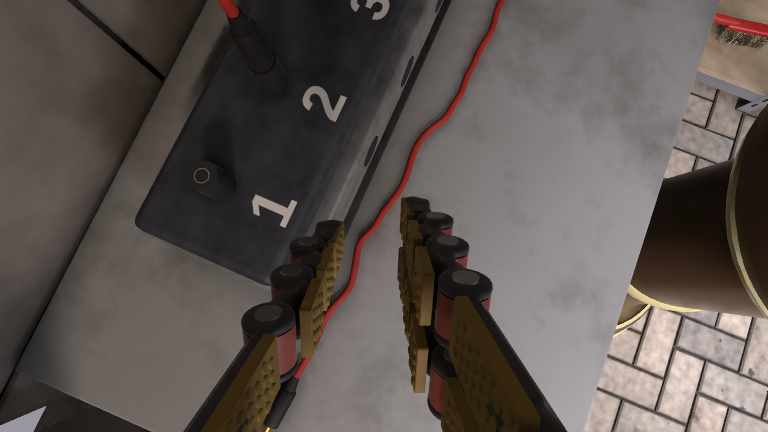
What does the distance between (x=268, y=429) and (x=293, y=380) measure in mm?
48

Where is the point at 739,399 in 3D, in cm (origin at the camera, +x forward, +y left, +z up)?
(115.5, -110.3, -57.0)

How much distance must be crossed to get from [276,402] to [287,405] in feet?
0.034

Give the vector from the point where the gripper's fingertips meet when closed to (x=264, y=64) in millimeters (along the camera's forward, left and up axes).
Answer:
(70, 70, 115)

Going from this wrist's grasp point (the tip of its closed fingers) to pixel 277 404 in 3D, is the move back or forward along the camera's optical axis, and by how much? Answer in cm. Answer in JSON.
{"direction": "forward", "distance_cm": 16.6}

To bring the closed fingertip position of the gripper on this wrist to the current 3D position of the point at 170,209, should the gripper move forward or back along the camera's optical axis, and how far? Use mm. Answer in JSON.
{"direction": "forward", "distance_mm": 92}

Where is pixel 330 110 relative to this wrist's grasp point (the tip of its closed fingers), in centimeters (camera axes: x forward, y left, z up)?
(10.2, 3.3, 9.4)

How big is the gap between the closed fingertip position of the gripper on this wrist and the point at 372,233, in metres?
0.199

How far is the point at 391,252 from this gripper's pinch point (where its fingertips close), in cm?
20.3

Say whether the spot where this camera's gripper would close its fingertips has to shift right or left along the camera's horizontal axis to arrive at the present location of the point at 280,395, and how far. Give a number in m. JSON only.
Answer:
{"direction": "left", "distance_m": 0.087}

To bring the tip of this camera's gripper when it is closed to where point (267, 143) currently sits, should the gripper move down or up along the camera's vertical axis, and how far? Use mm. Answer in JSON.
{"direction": "up", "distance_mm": 70}

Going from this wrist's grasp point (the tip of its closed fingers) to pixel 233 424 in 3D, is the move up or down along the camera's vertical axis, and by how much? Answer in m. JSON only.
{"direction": "down", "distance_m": 0.025}

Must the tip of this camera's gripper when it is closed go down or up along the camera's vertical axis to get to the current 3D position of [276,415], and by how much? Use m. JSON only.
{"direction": "down", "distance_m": 0.160}

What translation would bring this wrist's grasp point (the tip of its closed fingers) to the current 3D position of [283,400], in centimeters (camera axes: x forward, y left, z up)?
(16.6, 8.4, -14.8)

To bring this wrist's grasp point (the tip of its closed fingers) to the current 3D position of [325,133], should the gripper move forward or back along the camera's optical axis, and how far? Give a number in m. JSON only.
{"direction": "forward", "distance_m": 0.100}

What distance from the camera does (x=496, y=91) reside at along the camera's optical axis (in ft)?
1.286

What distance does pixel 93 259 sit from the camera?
1.200 ft

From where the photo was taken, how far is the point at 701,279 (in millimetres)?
510

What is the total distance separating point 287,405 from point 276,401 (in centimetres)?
1.1

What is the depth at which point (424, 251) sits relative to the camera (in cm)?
12.1
